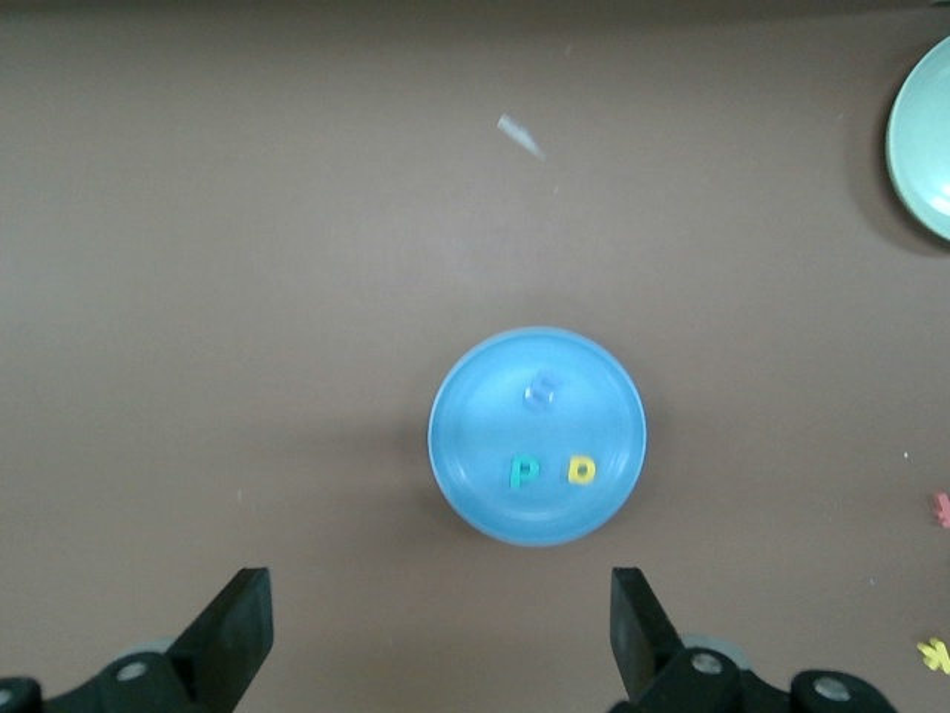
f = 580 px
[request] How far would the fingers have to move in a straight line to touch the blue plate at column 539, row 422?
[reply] The blue plate at column 539, row 422 is 15.0 inches away.
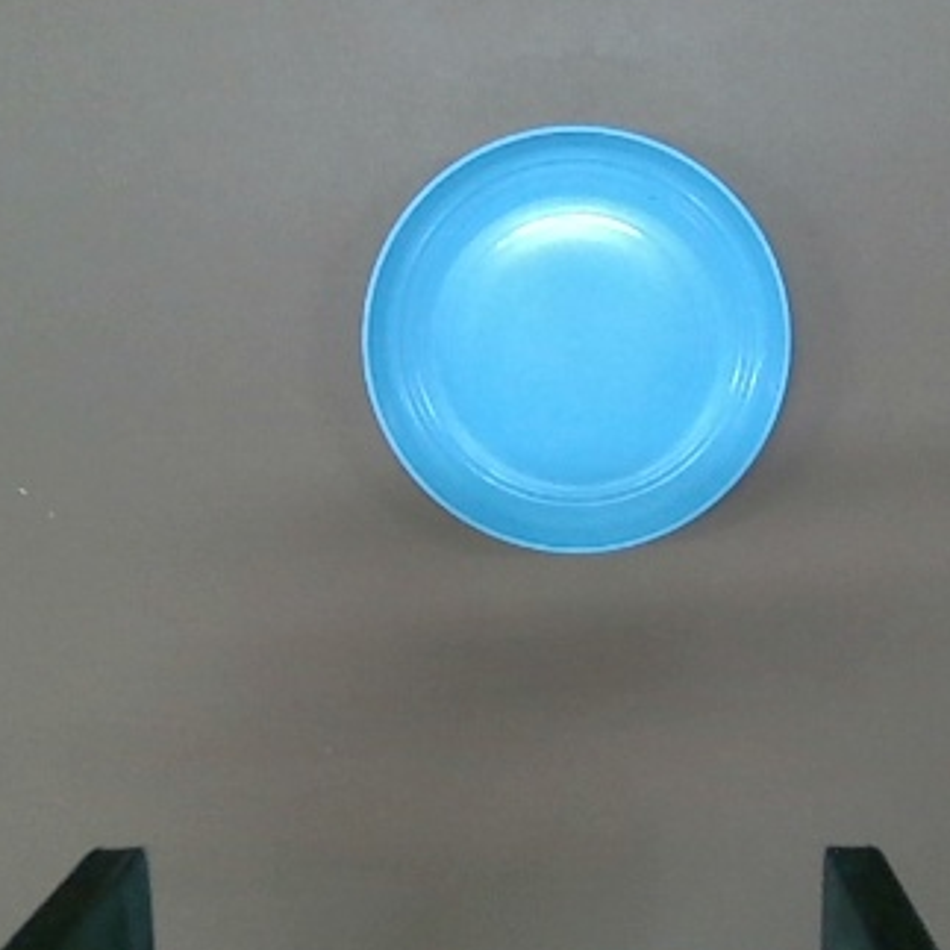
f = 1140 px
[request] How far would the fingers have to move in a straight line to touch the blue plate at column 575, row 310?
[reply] The blue plate at column 575, row 310 is 15.7 inches away.
